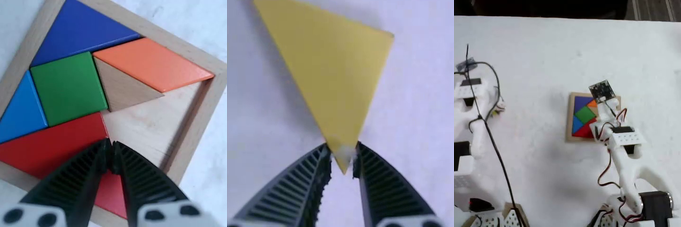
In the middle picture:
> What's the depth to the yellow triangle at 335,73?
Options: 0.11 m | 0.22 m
0.11 m
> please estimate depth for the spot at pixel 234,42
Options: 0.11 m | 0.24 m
0.11 m
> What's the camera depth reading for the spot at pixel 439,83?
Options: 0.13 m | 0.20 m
0.13 m
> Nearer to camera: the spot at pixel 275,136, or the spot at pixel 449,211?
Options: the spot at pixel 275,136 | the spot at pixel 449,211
the spot at pixel 275,136
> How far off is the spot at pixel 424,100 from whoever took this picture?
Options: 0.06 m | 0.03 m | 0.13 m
0.13 m
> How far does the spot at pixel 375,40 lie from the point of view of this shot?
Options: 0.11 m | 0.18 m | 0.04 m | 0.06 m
0.11 m
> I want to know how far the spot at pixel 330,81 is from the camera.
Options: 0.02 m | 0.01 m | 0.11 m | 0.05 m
0.11 m
